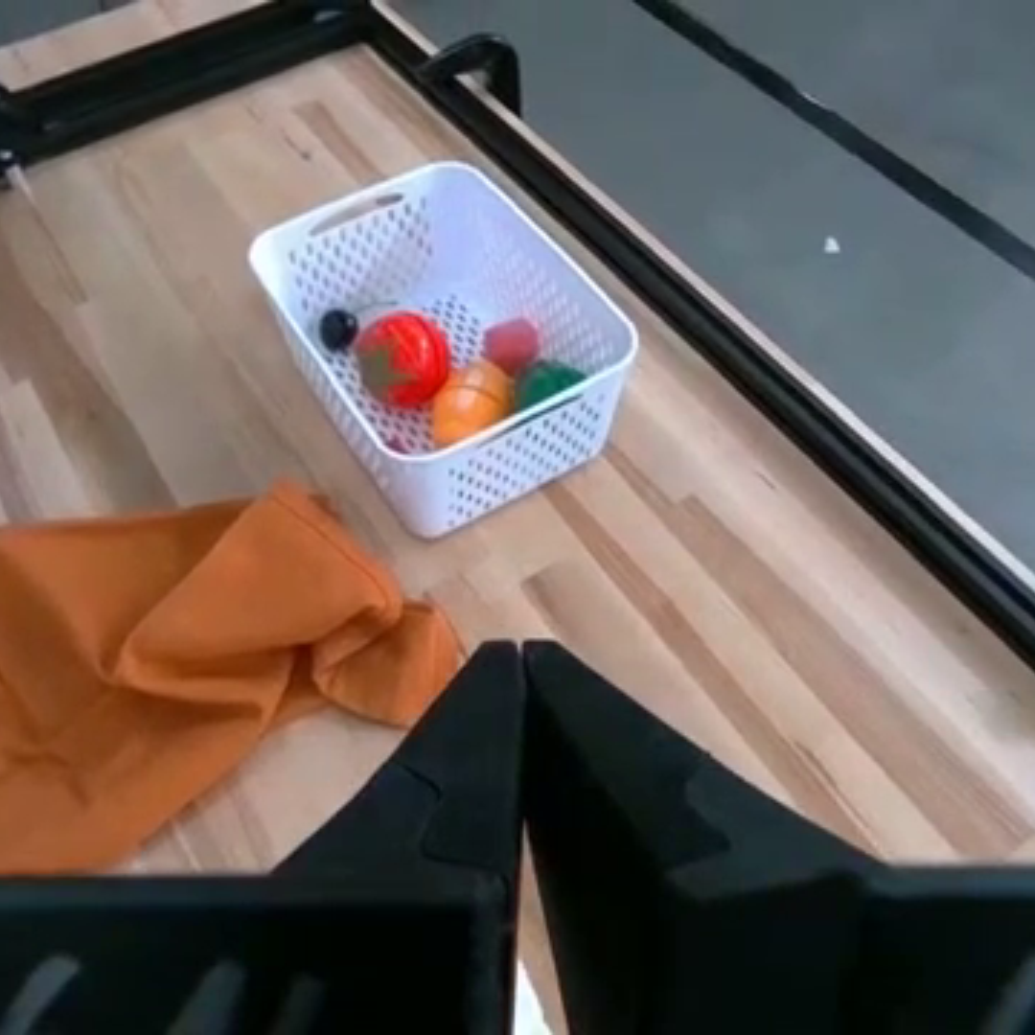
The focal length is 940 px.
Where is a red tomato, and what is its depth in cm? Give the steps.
Location: (401, 346)
Opposite edges: (391, 314), (418, 408)
Apparent span = sqrt((418 - 391)^2 + (408 - 314)^2) = 98 px
Physical span: about 5.4 cm
Distance from the camera = focal length * physical span / apparent span = 940 * 5.4 / 98 = 51.8 cm
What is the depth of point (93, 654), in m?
0.43
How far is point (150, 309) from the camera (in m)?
0.62
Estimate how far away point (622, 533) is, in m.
0.51
